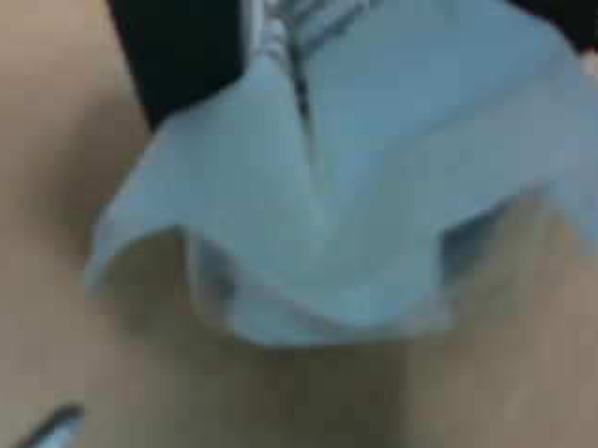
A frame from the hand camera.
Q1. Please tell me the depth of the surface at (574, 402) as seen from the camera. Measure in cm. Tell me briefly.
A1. Around 12.6 cm.

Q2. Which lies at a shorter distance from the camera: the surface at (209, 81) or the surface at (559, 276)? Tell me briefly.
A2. The surface at (209, 81) is the nearer one.

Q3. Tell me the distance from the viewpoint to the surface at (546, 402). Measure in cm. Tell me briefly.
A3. 12.6 cm from the camera.

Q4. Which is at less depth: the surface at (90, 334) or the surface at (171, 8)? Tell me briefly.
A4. Pretty sure it's the surface at (171, 8).

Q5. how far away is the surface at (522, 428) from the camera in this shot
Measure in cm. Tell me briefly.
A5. 12.5 cm.

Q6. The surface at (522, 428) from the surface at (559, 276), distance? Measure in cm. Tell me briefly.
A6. Close to 2.0 cm.

